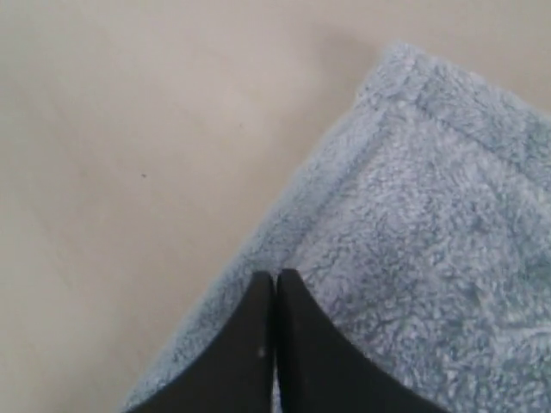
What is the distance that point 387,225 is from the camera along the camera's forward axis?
0.12 metres

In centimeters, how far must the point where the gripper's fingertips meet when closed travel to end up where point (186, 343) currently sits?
2.8

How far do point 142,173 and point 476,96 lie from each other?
0.12m

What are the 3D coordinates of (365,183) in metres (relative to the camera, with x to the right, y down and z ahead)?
(0.027, -0.002, 0.124)

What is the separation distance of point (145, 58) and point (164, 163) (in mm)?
57

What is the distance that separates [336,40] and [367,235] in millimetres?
78

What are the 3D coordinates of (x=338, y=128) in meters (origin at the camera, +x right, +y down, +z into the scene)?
(0.020, -0.019, 0.135)

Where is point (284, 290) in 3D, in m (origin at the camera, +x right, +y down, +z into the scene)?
(0.003, 0.024, 0.103)

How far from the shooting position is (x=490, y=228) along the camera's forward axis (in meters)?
0.11

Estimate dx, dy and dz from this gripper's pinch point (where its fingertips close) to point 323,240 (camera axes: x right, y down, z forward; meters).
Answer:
(0.015, -0.017, 0.002)

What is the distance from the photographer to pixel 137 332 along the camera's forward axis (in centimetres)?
13.2

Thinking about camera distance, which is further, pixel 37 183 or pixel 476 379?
pixel 37 183

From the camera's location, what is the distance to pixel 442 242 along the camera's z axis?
4.41 inches

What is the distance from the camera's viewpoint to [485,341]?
10.0cm

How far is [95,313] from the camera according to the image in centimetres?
14.0

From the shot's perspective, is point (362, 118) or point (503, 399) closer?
point (503, 399)

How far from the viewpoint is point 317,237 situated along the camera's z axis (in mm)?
123

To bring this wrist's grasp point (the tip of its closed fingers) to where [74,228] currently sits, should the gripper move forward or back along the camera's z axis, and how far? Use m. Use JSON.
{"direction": "forward", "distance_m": 0.038}

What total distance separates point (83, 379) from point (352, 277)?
0.09 m

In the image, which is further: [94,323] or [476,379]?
[94,323]

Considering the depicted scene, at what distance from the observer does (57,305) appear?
0.15 metres

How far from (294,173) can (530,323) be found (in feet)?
0.24

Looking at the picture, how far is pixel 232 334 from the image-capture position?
8.2 cm

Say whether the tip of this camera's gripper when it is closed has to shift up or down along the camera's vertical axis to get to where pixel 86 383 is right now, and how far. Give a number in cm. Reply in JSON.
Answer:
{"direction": "down", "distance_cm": 2.7}

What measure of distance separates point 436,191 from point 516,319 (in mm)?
37
